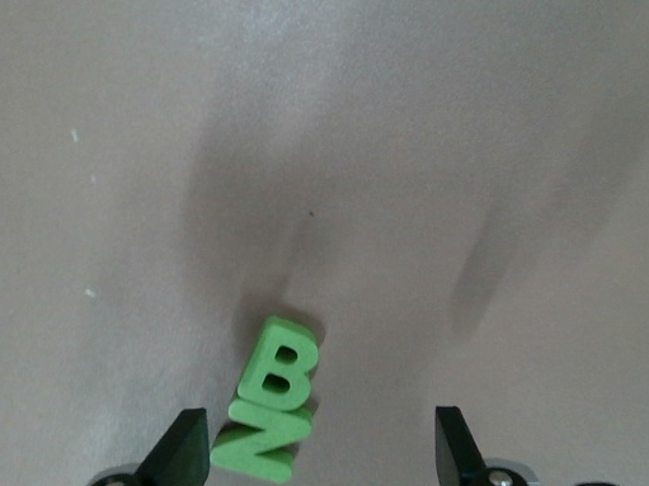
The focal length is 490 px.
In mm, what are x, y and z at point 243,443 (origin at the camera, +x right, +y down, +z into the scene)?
(-30, 74, 182)

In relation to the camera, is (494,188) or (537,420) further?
(537,420)

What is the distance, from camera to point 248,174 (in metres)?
0.166

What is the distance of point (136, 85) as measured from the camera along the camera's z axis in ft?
0.519

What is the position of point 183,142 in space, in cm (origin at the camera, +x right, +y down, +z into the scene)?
(-4.6, -3.3, 16.3)

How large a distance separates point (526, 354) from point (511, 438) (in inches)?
1.49

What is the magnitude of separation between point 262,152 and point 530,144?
0.093m

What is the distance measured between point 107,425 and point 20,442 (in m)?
0.032

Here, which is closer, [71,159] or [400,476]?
[71,159]

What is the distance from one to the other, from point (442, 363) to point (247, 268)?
83mm

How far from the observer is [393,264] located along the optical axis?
0.578 feet

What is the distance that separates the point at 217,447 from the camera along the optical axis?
0.183m

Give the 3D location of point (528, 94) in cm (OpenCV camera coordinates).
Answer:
(7.0, -5.1, 16.4)

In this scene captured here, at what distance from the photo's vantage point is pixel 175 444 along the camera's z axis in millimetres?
131

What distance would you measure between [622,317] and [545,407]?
47 millimetres

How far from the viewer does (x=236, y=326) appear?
17.9 centimetres

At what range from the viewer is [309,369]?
6.94 inches

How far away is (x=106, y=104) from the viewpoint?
0.159 metres

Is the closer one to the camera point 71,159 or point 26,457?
point 71,159

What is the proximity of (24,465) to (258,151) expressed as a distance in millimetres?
147

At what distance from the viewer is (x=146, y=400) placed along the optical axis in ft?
0.605
